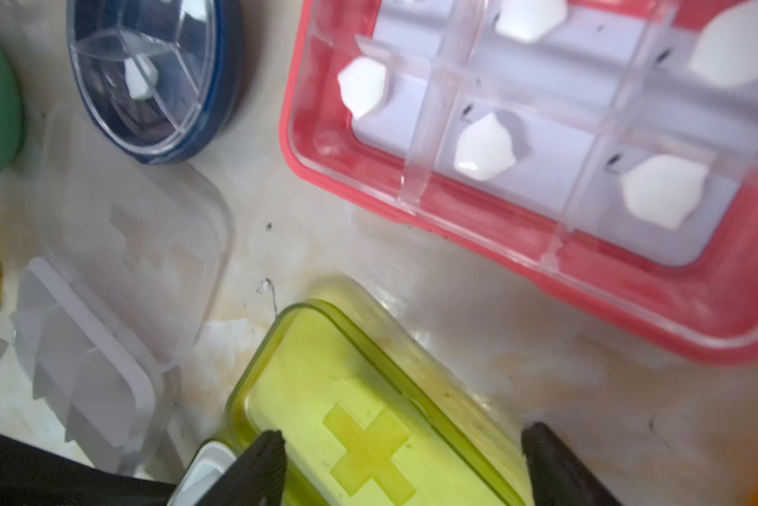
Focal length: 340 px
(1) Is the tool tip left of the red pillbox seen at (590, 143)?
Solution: yes
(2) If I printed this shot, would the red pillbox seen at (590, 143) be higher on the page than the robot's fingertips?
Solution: yes
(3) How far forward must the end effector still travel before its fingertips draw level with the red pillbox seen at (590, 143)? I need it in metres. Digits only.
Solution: 0.018
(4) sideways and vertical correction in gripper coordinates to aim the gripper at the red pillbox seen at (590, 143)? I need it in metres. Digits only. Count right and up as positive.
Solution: (0.041, 0.074)
